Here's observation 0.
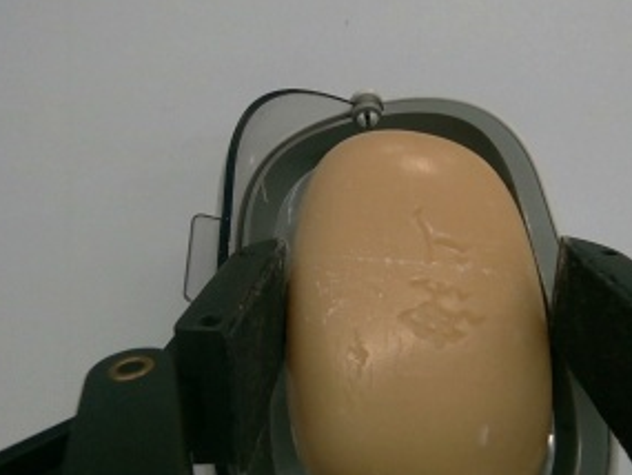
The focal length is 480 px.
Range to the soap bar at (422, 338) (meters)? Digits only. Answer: 0.076
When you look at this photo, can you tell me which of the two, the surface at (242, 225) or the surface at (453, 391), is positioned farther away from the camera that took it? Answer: surface at (242, 225)
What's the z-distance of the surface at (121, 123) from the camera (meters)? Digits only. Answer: 0.212
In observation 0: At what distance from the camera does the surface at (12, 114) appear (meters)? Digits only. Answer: 0.216
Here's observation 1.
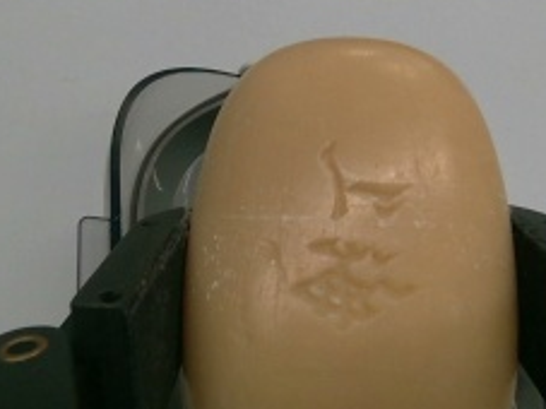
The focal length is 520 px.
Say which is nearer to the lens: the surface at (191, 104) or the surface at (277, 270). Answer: surface at (277, 270)
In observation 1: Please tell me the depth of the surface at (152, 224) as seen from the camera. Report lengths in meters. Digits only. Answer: 0.093
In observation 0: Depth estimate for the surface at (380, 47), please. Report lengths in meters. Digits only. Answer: 0.232
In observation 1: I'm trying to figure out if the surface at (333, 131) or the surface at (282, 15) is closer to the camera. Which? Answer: surface at (333, 131)
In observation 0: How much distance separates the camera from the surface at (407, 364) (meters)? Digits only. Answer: 0.075
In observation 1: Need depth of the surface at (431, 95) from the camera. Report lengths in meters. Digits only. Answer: 0.090
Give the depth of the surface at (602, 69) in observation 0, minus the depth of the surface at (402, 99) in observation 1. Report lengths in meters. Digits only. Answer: 0.132
